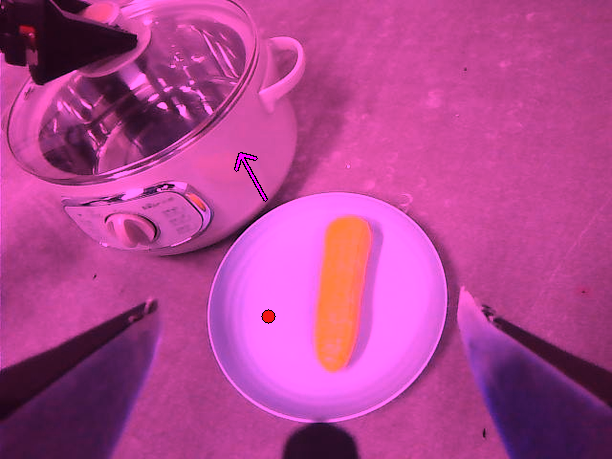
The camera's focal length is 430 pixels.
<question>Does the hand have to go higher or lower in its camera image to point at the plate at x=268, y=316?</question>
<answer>down</answer>
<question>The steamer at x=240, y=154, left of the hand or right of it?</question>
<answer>left</answer>
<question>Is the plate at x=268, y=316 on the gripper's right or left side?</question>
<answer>left</answer>
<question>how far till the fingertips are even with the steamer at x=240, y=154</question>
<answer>9.6 in</answer>
